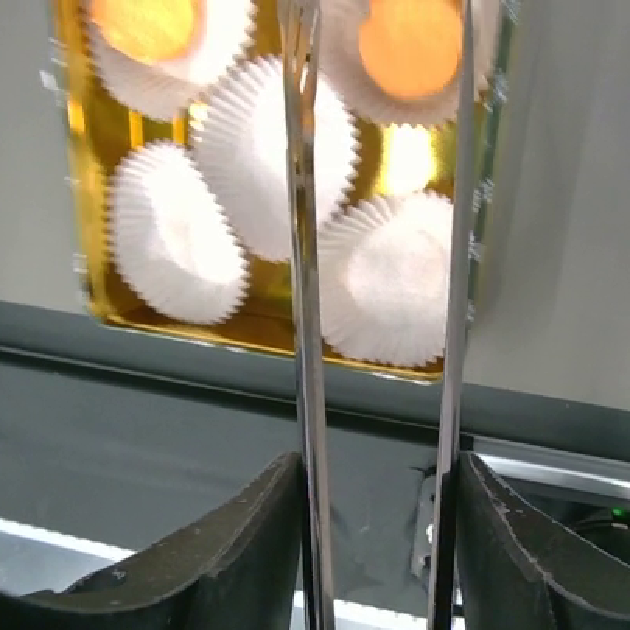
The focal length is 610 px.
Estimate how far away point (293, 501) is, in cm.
11.8
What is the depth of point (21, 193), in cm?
31.7
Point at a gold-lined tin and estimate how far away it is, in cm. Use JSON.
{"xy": [405, 159], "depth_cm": 24.6}
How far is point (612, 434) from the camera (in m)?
0.308
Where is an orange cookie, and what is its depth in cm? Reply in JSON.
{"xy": [153, 31], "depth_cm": 24.4}
